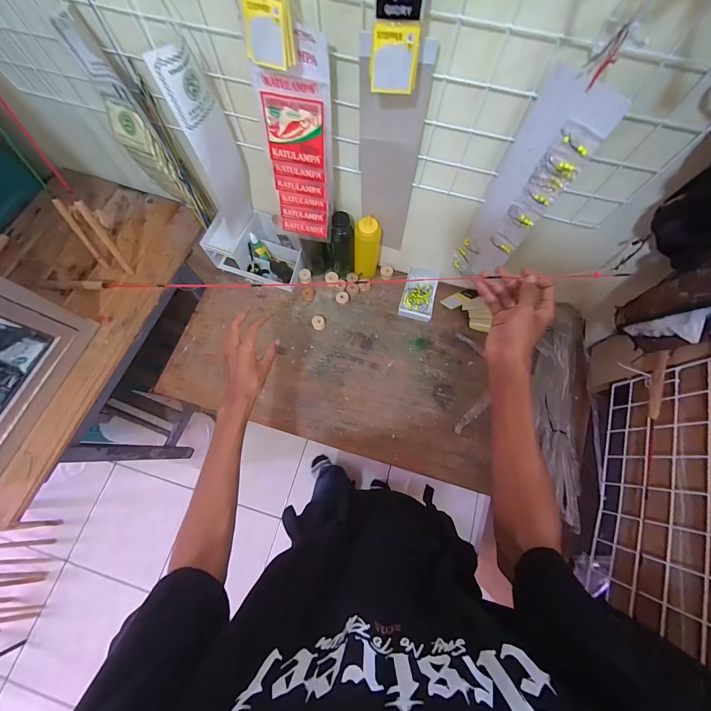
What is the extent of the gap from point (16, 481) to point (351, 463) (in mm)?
1052

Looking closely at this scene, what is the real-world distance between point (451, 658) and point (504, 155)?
613 millimetres

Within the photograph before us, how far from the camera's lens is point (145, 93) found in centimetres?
56.5

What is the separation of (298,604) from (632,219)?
0.744m

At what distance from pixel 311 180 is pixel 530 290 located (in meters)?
0.432

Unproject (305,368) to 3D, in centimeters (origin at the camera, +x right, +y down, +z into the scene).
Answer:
(-12.5, 3.3, 77.4)

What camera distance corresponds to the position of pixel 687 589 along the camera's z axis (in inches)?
18.44

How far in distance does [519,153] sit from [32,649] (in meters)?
2.183

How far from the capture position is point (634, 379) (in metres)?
0.697

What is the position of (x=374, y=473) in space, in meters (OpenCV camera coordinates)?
(0.086, 0.529, 1.384)

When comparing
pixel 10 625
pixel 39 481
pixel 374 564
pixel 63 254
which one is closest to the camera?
pixel 374 564

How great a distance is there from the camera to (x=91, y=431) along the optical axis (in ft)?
4.067

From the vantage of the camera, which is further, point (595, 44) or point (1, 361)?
point (1, 361)

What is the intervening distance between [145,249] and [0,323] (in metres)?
0.312

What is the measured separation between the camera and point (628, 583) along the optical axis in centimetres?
54.7

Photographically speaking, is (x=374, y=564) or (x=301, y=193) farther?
(x=301, y=193)

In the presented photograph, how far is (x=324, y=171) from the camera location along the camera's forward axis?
55.7 cm

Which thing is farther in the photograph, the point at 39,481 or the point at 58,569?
the point at 58,569

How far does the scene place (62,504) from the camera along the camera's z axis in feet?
4.358

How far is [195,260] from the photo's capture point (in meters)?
0.807

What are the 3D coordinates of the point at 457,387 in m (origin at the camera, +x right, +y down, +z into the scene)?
(0.247, 0.078, 0.750)

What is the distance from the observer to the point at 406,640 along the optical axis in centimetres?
25.0

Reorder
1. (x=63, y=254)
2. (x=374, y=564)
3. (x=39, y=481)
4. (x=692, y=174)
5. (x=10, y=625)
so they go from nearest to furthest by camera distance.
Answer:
(x=374, y=564) → (x=692, y=174) → (x=39, y=481) → (x=63, y=254) → (x=10, y=625)
